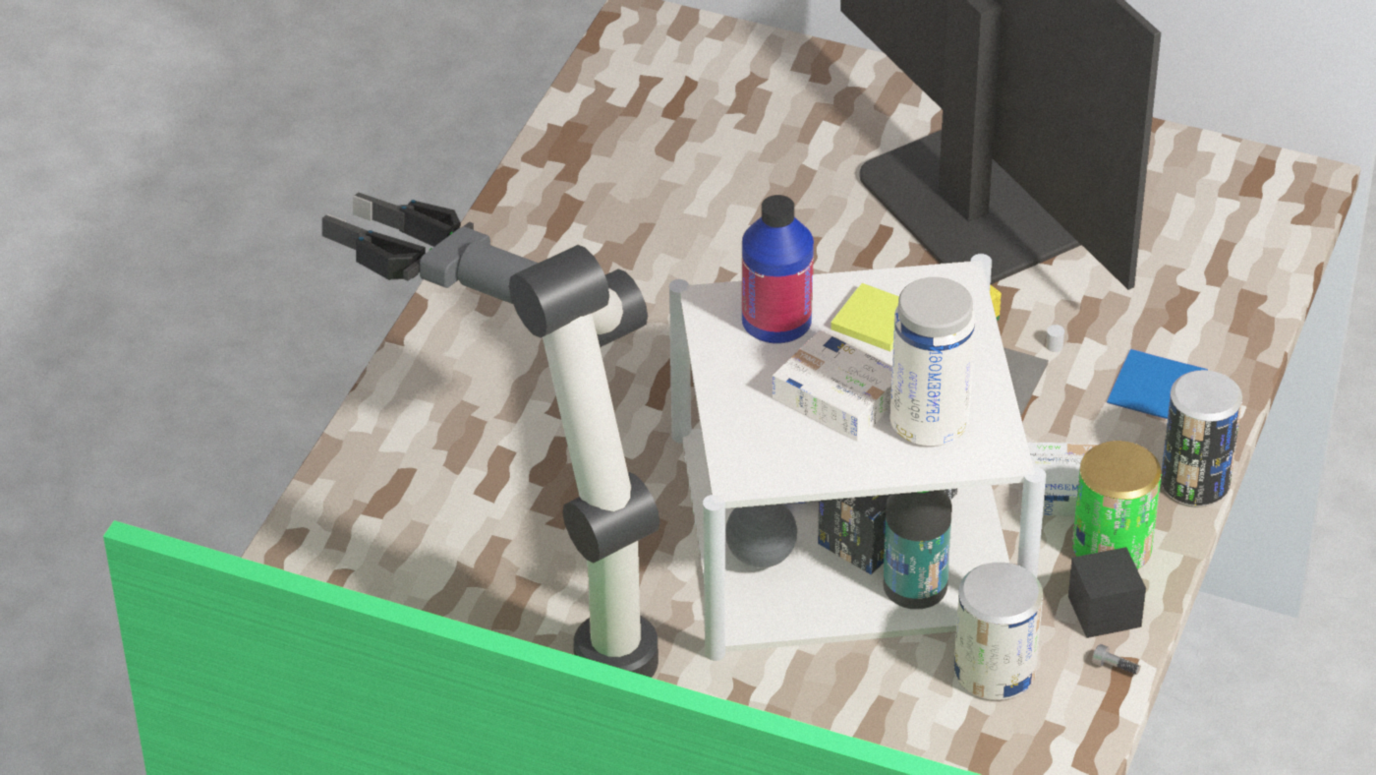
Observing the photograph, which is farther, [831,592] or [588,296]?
[831,592]

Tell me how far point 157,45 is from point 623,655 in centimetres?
204.5

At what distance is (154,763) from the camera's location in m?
3.272

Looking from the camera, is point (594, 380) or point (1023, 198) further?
point (1023, 198)

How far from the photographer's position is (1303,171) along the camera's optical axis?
3.717m

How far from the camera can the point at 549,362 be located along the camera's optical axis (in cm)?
302.0

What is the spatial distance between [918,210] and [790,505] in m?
0.436

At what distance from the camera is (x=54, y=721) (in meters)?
4.113

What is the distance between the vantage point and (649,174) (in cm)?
372.5

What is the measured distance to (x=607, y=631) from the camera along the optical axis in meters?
3.179

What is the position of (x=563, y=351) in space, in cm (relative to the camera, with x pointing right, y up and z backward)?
(-10.4, 3.0, -300.1)

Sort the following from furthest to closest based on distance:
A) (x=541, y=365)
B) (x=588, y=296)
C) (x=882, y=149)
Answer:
(x=882, y=149) > (x=541, y=365) > (x=588, y=296)

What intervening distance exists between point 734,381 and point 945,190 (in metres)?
0.539

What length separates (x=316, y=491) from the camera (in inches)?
133.93

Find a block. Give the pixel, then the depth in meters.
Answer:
(1107, 592), 3.227 meters

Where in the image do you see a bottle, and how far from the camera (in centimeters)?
[777,273], 319.4 centimeters

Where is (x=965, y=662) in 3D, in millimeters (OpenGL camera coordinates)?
(247, -245, -3188)

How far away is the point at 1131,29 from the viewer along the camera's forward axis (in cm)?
328.0

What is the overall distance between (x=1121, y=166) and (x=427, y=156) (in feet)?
5.318
